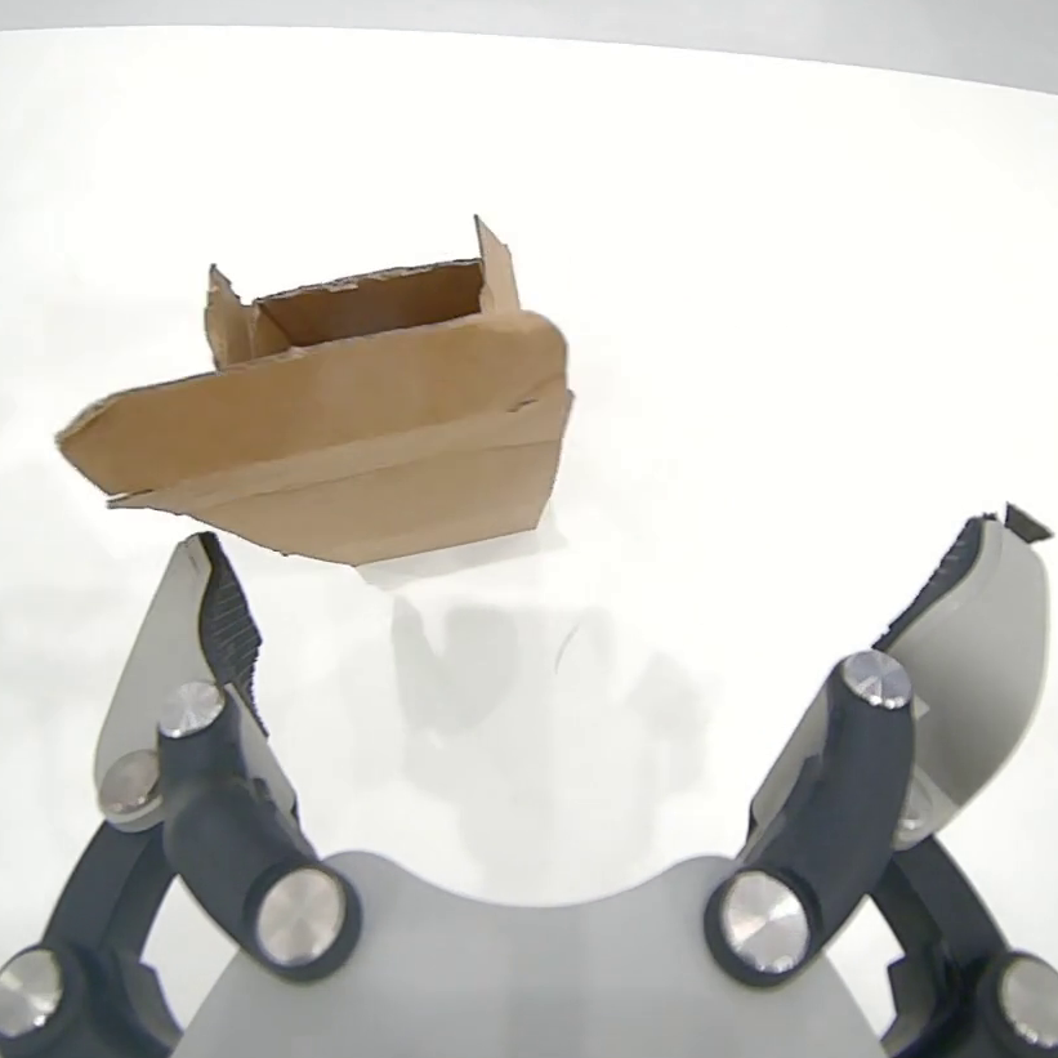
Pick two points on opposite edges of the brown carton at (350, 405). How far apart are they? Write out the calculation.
True size ≈ 7.8 cm
Edge pixels: (64, 456), (566, 368)
Size in pixels = √((566 − 64)² + (456 − 368)²) = 510 px
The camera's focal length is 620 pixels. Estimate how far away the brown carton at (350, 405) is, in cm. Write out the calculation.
Depth = focal length × true size / size in pixels = 620 × 7.8 / 510 = 9.5 cm
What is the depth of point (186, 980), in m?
0.232
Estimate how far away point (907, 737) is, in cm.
7.2
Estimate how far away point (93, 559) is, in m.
0.254
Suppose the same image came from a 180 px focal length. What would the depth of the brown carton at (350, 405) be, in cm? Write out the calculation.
Depth = focal length × true size / size in pixels = 180 × 7.8 / 510 = 2.8 cm
